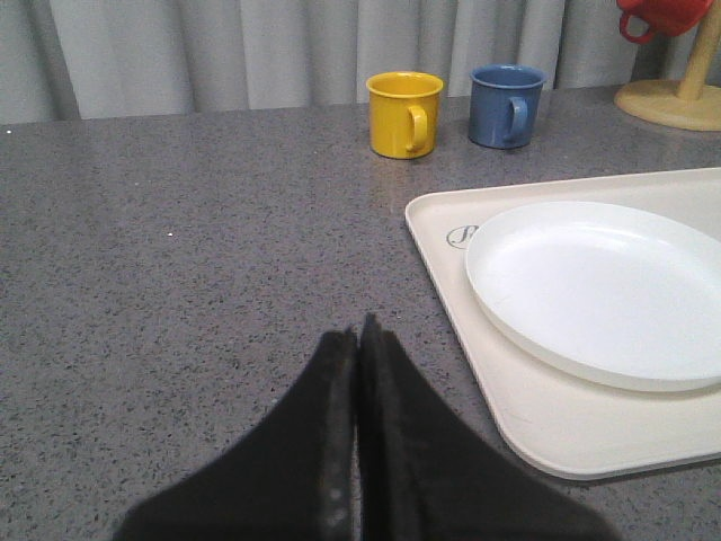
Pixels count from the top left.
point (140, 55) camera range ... 0.647m
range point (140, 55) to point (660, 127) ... 0.607m
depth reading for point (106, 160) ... 0.573m
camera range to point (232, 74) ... 0.693m
